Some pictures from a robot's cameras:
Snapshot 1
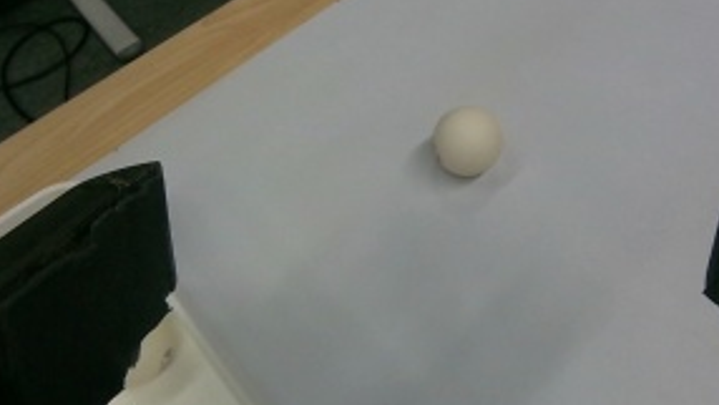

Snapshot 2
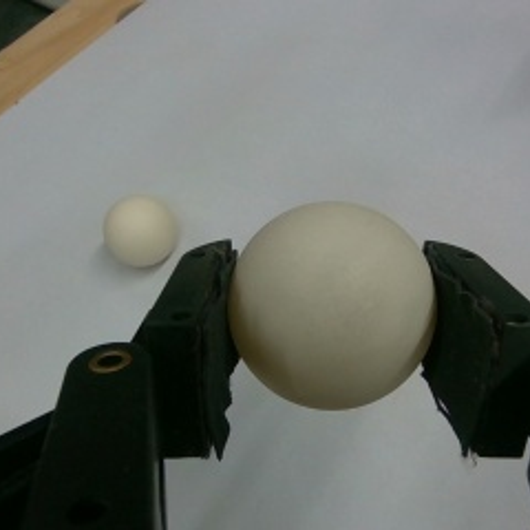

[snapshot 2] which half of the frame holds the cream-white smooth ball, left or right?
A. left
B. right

A.

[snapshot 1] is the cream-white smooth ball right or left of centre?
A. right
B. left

A.

